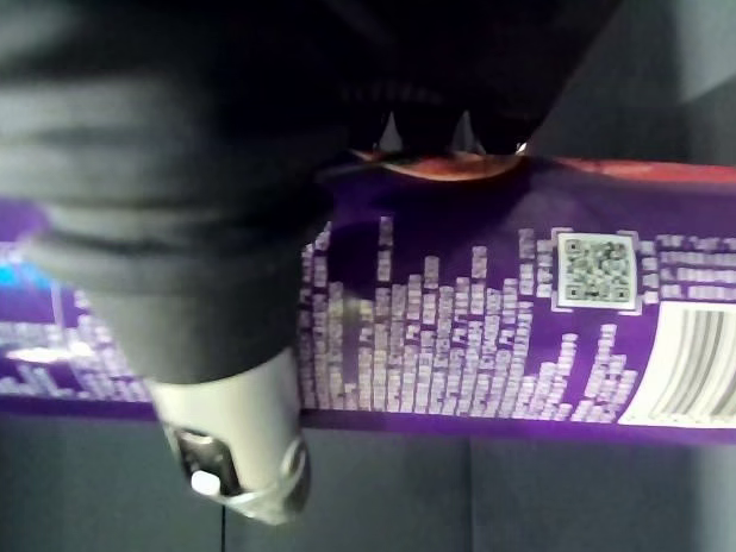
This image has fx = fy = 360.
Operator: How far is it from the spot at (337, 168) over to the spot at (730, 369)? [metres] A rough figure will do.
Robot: I get 0.10 m.
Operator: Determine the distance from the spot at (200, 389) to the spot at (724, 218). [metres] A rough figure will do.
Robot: About 0.11 m.
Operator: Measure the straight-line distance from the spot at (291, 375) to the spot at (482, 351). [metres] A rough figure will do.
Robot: Best guess: 0.04 m.
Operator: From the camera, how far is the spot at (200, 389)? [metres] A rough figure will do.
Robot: The camera is 0.06 m from the spot at (200, 389).
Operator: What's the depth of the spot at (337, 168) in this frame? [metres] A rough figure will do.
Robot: About 0.08 m from the camera.
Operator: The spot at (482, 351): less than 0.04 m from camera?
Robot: No.
